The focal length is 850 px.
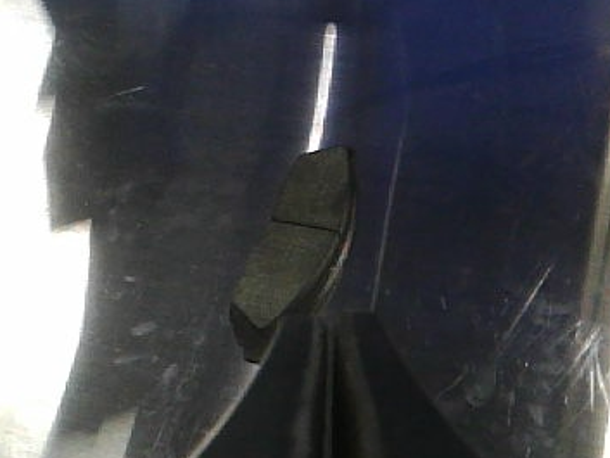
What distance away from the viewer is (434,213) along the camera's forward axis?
1.242ft

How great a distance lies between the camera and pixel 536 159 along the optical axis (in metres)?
0.389

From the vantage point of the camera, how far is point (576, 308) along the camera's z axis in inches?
13.37

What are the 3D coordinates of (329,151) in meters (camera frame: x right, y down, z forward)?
(0.011, -0.036, 0.394)

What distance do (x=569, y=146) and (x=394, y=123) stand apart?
8.3cm

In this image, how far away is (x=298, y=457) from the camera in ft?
0.269

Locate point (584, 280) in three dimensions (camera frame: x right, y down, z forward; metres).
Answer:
(0.114, 0.021, 0.347)

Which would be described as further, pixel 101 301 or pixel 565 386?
pixel 101 301

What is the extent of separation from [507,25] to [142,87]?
0.657ft

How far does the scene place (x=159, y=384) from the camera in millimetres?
344

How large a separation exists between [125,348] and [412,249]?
0.127m

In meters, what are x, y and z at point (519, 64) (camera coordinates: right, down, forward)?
(0.110, -0.084, 0.431)

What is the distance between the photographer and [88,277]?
38.1 cm

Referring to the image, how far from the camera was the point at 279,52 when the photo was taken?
0.462 metres

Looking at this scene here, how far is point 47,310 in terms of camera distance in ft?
1.224

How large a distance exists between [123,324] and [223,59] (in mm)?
170

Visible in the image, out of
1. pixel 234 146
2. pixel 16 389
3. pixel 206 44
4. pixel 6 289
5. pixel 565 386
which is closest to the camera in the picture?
pixel 565 386

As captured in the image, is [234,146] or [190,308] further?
[234,146]

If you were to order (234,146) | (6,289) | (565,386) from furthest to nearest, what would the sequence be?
(234,146)
(6,289)
(565,386)

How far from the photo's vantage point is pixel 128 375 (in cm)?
34.8

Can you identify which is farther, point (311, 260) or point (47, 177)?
point (47, 177)

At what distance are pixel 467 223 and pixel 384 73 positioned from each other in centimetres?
10.8

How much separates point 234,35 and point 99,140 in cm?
10.0
